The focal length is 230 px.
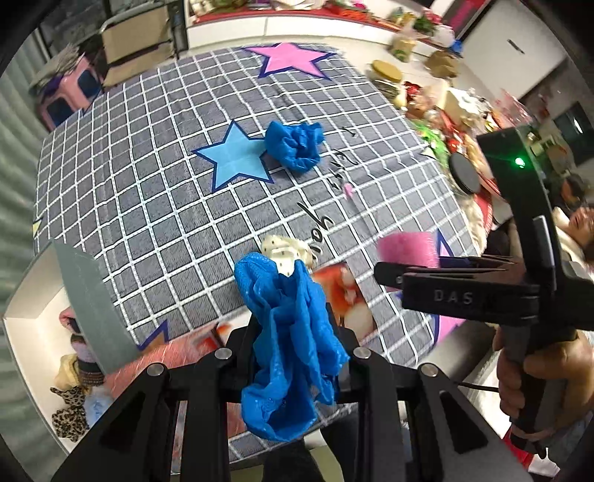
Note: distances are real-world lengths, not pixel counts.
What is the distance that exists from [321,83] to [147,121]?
13.83 inches

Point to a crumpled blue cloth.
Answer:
(293,345)

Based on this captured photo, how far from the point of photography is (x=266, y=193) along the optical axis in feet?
1.007

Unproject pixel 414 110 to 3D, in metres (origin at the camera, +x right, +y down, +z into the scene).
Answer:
(0.396, -0.458, 0.550)

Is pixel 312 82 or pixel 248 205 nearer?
pixel 248 205

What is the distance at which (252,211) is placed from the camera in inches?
11.73

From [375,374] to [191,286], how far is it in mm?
252

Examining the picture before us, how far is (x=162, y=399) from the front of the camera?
0.176 ft

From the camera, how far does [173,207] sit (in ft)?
0.921

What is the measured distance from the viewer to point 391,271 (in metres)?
0.162

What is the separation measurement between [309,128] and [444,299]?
0.295 metres

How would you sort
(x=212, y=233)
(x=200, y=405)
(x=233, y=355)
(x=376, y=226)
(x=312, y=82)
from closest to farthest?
(x=200, y=405), (x=233, y=355), (x=212, y=233), (x=376, y=226), (x=312, y=82)

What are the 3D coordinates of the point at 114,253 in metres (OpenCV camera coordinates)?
(-0.248, 0.001, 0.250)

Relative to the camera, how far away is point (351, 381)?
0.219 ft

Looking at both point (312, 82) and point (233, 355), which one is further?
point (312, 82)

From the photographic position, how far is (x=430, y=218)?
351 mm

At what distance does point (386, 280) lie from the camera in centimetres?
17.1

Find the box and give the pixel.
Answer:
(22,315)

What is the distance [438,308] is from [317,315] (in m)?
0.071
